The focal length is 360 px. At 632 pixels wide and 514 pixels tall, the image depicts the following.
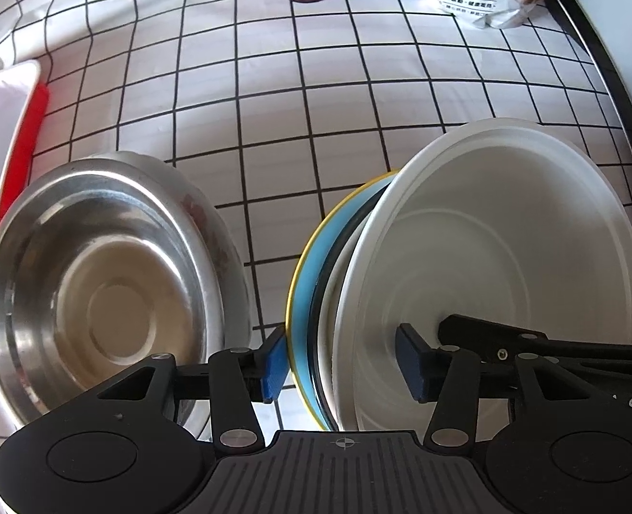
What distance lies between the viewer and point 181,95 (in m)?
0.24

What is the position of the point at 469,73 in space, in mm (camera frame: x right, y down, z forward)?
(121, -148, 244)

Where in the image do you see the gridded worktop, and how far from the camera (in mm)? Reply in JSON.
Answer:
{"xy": [294, 113], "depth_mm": 235}

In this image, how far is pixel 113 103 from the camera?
23.5cm

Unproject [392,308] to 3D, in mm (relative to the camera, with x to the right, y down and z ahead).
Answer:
(33, 23, 154)

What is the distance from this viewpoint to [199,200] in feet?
0.57

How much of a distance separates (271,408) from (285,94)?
20.9 cm

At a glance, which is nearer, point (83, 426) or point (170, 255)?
point (83, 426)

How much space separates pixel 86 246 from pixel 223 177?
0.10m

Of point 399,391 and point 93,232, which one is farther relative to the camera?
point 93,232

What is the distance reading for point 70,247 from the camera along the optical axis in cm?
19.6

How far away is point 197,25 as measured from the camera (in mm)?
245

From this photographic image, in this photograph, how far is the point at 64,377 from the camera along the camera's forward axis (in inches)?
7.53

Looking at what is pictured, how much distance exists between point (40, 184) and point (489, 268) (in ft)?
0.82

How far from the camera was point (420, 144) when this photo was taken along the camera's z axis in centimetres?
23.4

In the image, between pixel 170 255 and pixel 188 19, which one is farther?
pixel 188 19

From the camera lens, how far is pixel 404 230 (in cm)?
15.5

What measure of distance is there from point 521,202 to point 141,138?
24.5 cm
